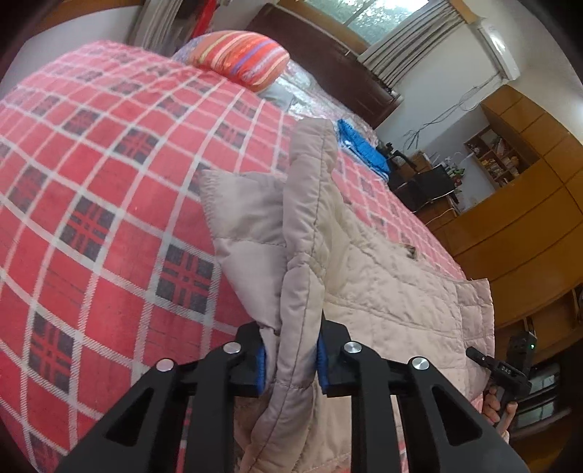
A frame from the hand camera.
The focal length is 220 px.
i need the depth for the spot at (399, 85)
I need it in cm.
168.0cm.
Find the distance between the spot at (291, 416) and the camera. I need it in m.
0.079m.
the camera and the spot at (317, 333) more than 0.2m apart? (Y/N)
N.
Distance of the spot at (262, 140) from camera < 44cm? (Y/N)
Y.
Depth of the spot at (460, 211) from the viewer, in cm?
181.2cm.
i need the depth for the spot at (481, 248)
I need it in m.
1.324m.
